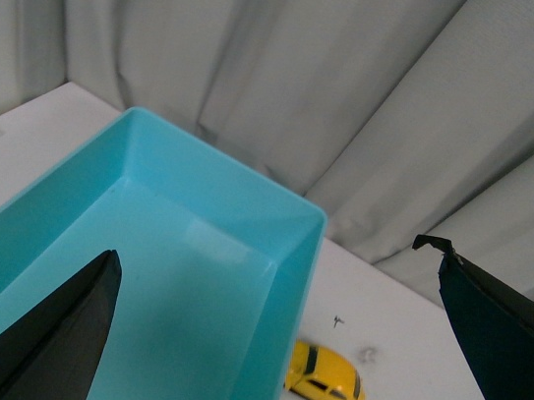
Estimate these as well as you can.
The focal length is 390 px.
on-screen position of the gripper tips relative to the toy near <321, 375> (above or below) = above
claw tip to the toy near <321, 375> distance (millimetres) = 298
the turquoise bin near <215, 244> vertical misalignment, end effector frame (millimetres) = down by 226
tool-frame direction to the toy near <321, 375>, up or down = down
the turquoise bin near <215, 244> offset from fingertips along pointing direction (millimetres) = 268
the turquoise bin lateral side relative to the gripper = left
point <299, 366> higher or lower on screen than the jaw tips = lower
